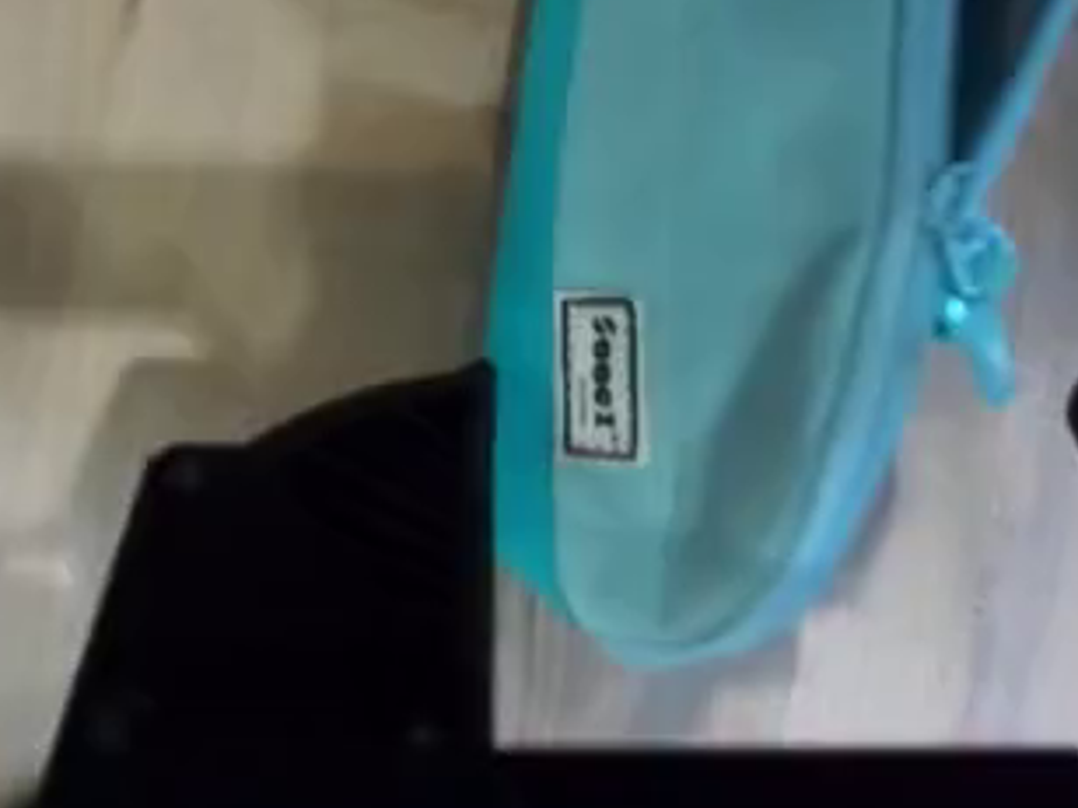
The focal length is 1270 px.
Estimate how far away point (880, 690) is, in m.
0.312
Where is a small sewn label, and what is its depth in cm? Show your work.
Position in the image: (600, 358)
Opposite edges: (600, 295), (600, 459)
Size in pixels = 459 - 295 = 164 px
True size ≈ 3.3 cm
Distance from the camera = focal length × true size / size in pixels = 1270 × 3.3 / 164 = 25.6 cm
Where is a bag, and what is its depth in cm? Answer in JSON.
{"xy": [778, 78], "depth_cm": 22.6}
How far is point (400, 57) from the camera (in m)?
0.288
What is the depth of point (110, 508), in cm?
27.1
